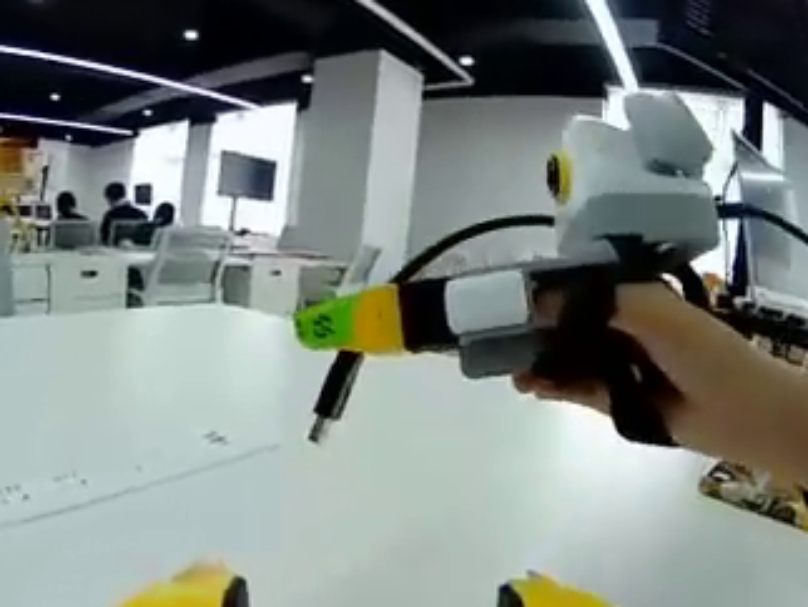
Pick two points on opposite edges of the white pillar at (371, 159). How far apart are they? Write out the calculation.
Actual size ≈ 98.8 cm
Edges: (301, 152), (416, 165)
Size in the image = √((416 - 301)² + (165 - 152)²) = 116 px
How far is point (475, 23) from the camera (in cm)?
363.7
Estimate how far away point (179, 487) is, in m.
0.308
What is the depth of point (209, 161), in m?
5.471
